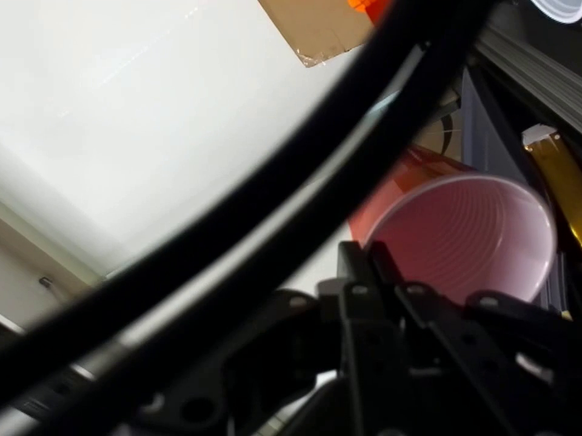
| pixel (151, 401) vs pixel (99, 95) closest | Pixel (151, 401). |
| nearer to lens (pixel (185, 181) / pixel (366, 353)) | Pixel (366, 353). |
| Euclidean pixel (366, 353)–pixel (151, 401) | 0.04 m. |
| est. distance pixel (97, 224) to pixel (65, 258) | 0.27 m. |
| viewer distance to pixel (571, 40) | 0.59 m. |
